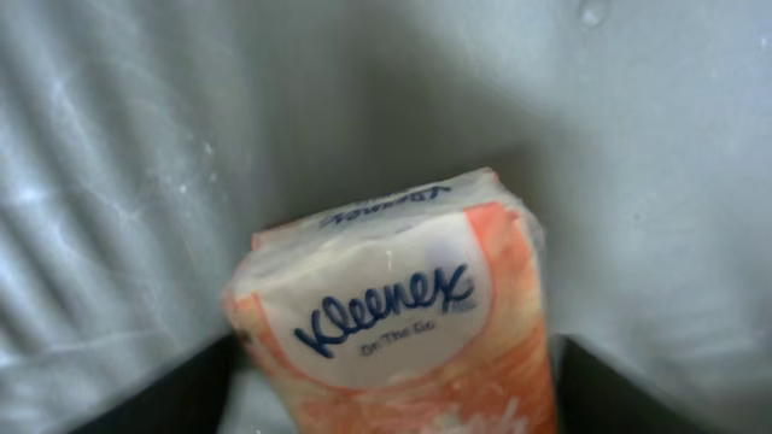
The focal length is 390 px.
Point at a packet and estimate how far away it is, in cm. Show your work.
Pixel: (381, 300)
Edge pixels: (232, 323), (540, 299)
Span in pixels = √((540 − 232)² + (323 − 299)²) = 309 px
Real span ≈ 5.3 cm
Depth = focal length × real span ÷ span in pixels = 390 × 5.3 ÷ 309 = 6.7 cm
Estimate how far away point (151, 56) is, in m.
0.072
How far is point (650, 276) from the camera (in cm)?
10.5
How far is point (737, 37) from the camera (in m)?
0.082
